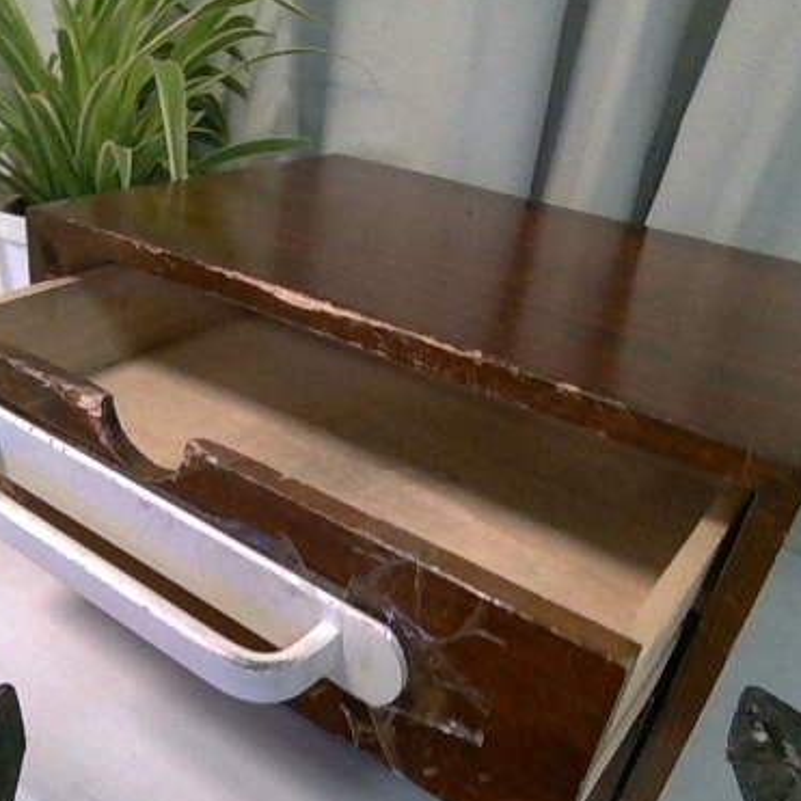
Q1. Determine if the end effector, advanced 2in along its pointing direction, would still be short of the handle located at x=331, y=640. True or false?
A1. true

Q2. Check whether the end effector's approach axis comes within 2in of the handle. True or false?
A2. false

